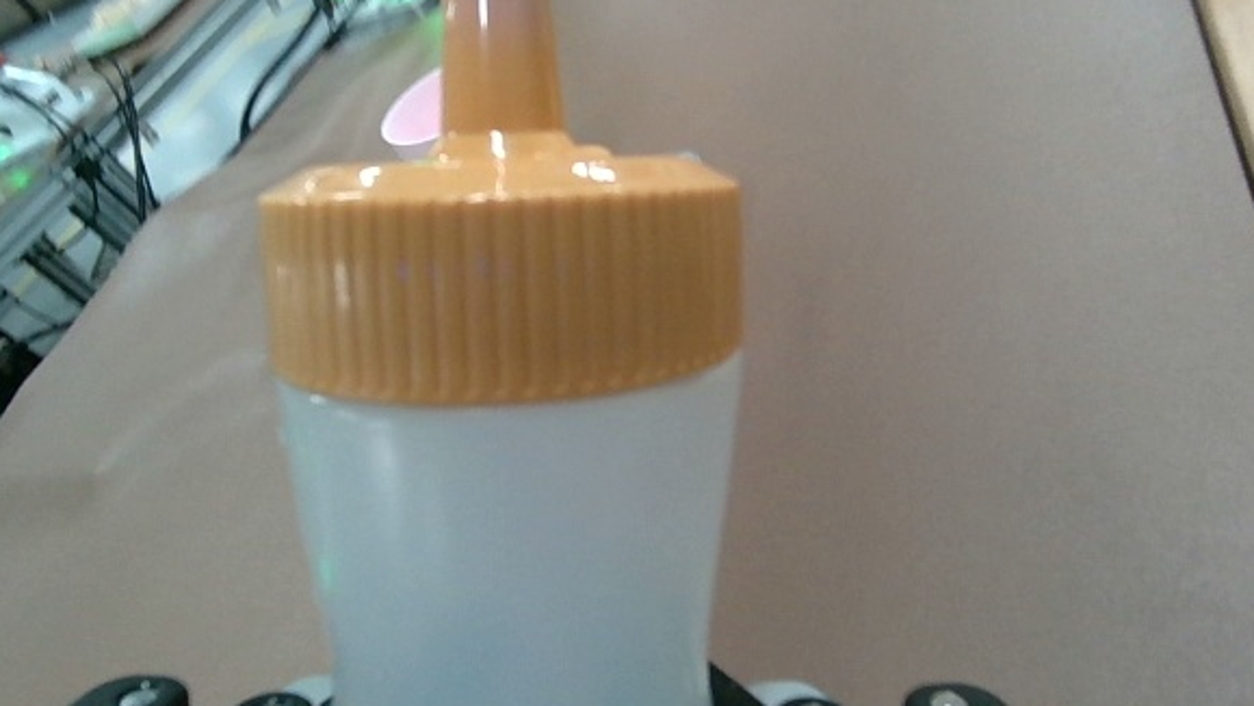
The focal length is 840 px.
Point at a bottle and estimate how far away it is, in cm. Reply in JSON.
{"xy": [507, 310], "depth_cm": 7.5}
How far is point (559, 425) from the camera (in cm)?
7.9
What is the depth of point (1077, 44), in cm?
41.2
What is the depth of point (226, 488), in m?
0.492
